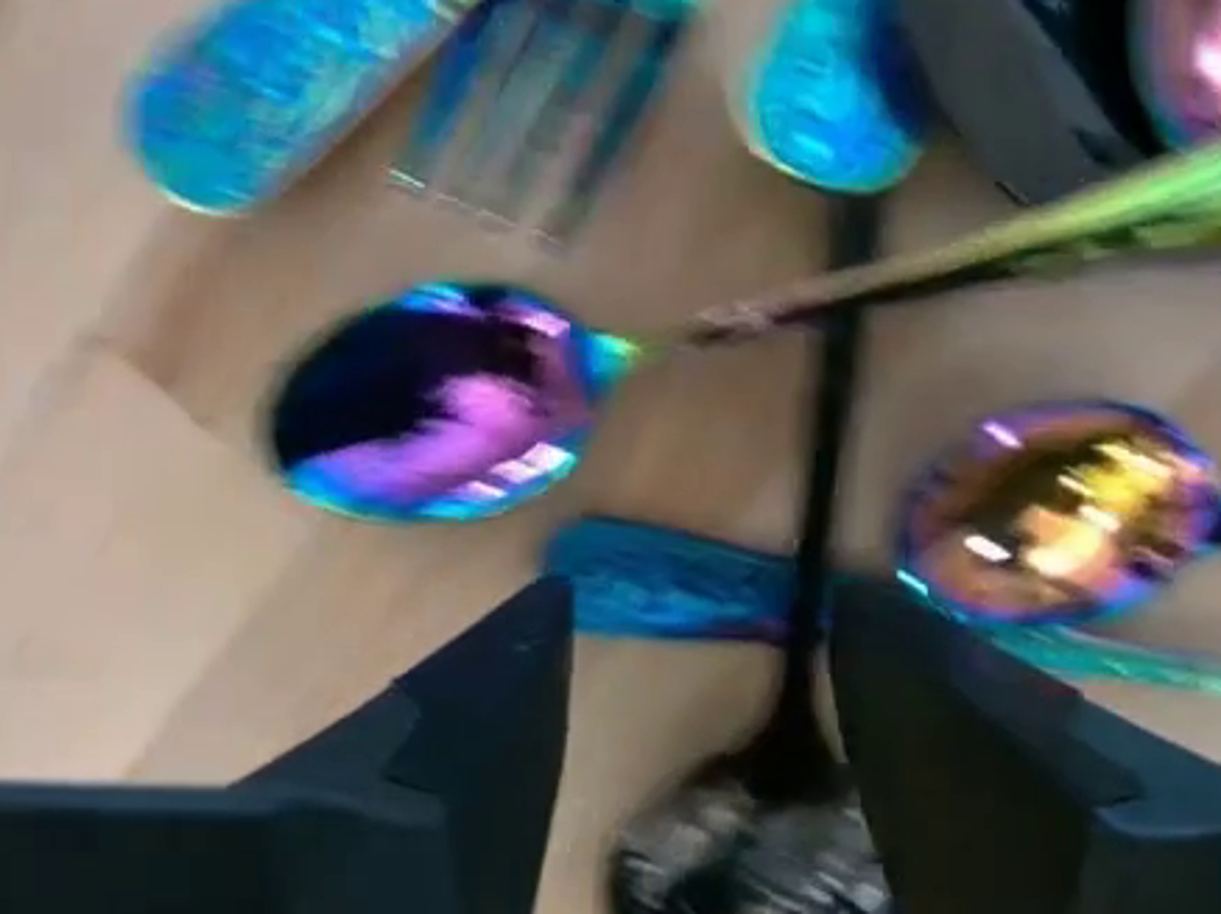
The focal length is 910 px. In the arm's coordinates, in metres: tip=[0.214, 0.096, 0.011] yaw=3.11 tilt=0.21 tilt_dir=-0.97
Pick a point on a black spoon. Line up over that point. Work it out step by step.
Black spoon: at (822, 403)
Going straight down, the gripper lands at: (688, 590)
Offset right in the image ~ 0.016 m
Offset up in the image ~ 0.026 m
Image right, in the arm's axes = (cos(yaw), sin(yaw)) = (cos(3.11), sin(3.11)) = (-1.000, 0.032)
Image up, in the arm's axes = (-sin(yaw), cos(yaw)) = (-0.032, -1.000)
Move = offset right * image right + offset up * image up = 0.016 * (-1.000, 0.032) + 0.026 * (-0.032, -1.000) = (-0.017, -0.025) m
Target = tip + move = (0.214, 0.096) + (-0.017, -0.025) = (0.197, 0.071) m
Distance to move = sqrt((-0.017)**2 + (-0.025)**2) = 0.030 m
Lined up to begin with (within 0.02 m)? 0.030 >= 0.02, so no
